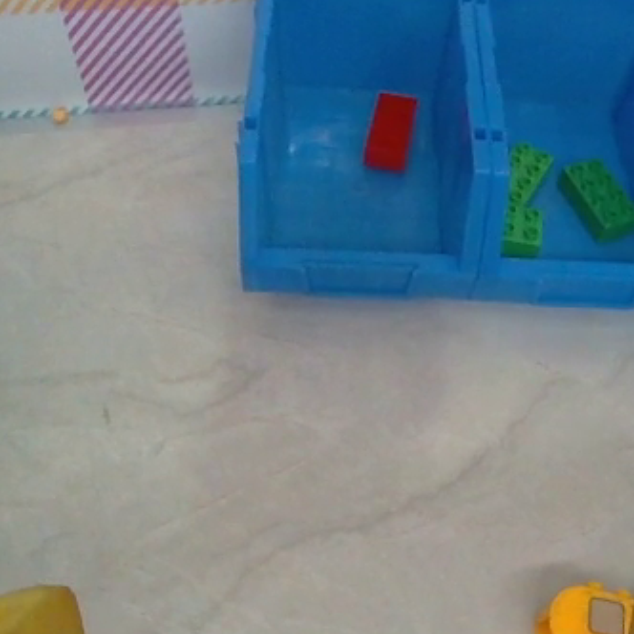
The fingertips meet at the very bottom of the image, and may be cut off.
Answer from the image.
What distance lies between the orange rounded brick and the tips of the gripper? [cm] 34.9
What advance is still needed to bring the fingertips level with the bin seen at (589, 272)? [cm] 39.0
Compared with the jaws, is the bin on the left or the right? right
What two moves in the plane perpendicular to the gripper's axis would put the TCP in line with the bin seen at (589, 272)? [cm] right 15.7, down 10.2
